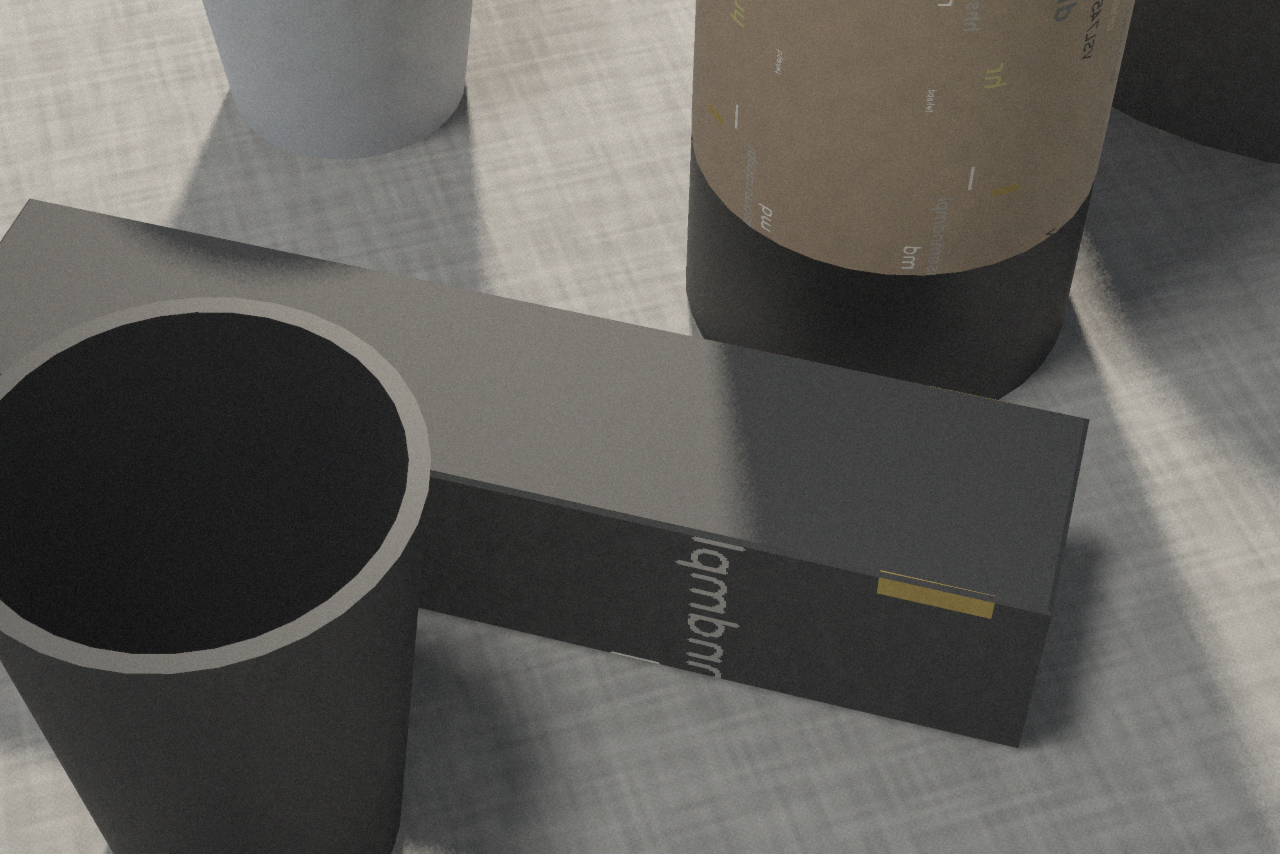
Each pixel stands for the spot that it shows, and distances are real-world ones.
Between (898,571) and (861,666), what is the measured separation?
2.6cm

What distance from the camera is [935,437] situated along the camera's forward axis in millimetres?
369

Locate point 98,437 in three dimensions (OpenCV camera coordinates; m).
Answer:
(-0.079, 0.002, 0.327)

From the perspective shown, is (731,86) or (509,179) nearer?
(731,86)

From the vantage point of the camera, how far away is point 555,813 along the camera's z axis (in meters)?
0.366

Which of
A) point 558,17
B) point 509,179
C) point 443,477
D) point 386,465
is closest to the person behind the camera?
point 386,465

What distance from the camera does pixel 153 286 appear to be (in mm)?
390

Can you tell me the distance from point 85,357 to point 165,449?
2.3 centimetres

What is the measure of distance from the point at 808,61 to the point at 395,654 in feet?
0.403

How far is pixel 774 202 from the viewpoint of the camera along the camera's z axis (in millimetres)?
391

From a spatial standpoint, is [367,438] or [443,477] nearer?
[367,438]

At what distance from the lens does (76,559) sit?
0.334m

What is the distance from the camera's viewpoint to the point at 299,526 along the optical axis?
34.6cm

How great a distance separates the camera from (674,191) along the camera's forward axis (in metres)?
0.465

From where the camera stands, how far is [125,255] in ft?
1.297

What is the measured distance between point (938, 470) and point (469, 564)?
0.081m

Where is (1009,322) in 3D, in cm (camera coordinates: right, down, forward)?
(6.8, -1.9, 41.1)

